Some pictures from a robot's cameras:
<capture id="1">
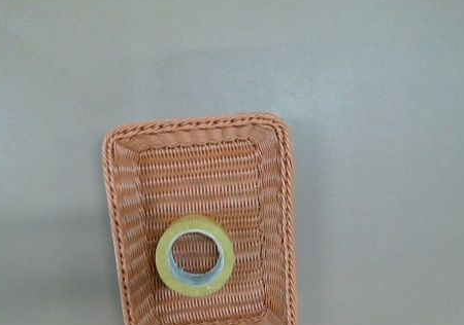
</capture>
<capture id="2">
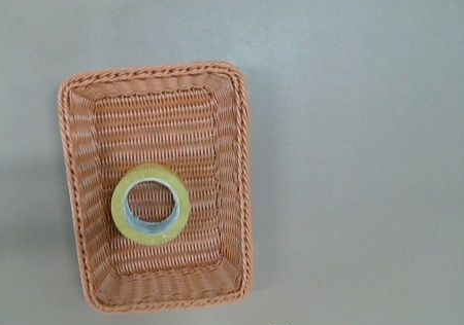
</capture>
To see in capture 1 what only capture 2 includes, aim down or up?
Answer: down
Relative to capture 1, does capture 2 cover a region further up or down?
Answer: down
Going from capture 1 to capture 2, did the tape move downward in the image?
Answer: no
